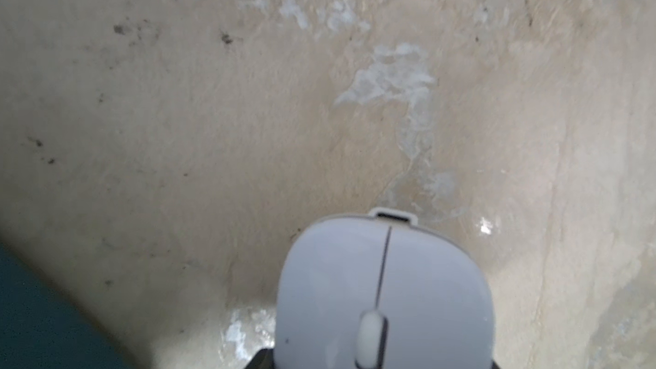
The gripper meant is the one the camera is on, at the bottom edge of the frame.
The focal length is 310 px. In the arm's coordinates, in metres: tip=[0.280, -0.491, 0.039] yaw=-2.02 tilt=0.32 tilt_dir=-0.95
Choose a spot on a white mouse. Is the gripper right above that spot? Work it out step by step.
White mouse: at (385, 323)
Spot straight below the gripper: (373, 362)
Error right in the picture ~ 0.000 m
Error up in the picture ~ 0.023 m
Picture right, in the arm's axes = (cos(yaw), sin(yaw)) = (cos(-2.02), sin(-2.02)) = (-0.434, -0.901)
Picture up, in the arm's axes = (-sin(yaw), cos(yaw)) = (0.901, -0.434)
Move = error right * picture right + error up * picture up = 0.000 * (-0.434, -0.901) + 0.023 * (0.901, -0.434) = (0.021, -0.010) m
Target = tip + move = (0.280, -0.491) + (0.021, -0.010) = (0.301, -0.501) m
Distance to move = sqrt(0.021**2 + (-0.010)**2) = 0.023 m
Lined up (within 0.02 m)? 0.023 >= 0.02, so no
